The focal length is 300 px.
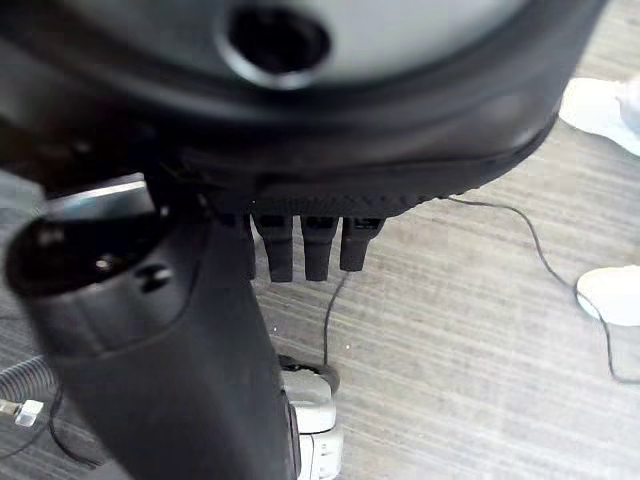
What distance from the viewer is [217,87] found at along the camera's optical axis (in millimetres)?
47

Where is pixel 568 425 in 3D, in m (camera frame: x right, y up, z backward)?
(0.475, -0.331, -0.572)

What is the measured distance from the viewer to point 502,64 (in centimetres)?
4.9

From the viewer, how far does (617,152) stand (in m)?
0.661

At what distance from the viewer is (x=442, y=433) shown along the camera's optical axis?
0.587 metres

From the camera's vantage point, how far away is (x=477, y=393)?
59.5cm

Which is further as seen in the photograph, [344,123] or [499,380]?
[499,380]

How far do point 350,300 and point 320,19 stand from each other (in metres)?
0.629

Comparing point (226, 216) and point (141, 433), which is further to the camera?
point (226, 216)

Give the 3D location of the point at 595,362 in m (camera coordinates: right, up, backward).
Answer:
(0.541, -0.217, -0.588)

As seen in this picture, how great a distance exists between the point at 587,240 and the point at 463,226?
0.251m

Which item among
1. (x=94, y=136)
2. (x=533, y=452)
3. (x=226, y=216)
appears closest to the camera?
(x=94, y=136)

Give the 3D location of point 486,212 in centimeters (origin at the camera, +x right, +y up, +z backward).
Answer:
(36.7, 8.5, -66.3)

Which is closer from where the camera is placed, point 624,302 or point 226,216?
point 226,216

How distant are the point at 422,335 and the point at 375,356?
0.106 meters

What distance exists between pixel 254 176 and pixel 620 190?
0.891 m

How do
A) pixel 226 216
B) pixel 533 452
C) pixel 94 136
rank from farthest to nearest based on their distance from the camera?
pixel 533 452 > pixel 226 216 > pixel 94 136

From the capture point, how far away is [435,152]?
6.1 cm

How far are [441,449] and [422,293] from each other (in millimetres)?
297

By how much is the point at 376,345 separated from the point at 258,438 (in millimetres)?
594

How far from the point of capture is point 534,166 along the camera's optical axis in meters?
0.673

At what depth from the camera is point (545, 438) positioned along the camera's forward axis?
0.571 m

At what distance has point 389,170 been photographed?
6.5 cm
